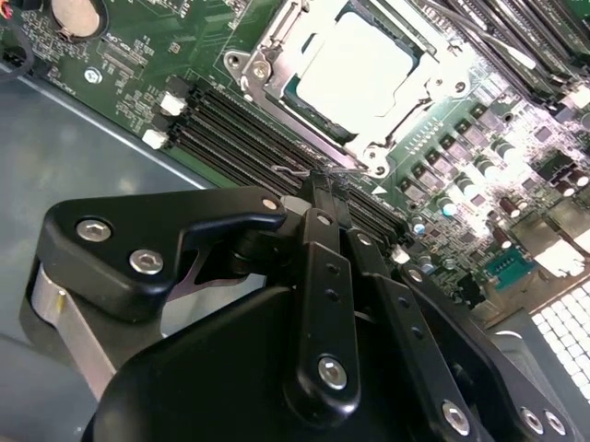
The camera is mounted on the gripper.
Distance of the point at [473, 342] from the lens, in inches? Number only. 3.7
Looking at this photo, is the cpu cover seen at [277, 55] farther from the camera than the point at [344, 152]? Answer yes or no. No.
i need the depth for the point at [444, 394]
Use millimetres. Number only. 68
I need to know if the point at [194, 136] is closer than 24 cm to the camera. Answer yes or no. Yes.
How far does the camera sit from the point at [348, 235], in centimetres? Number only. 12.1
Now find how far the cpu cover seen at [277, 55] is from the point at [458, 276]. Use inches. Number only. 7.0
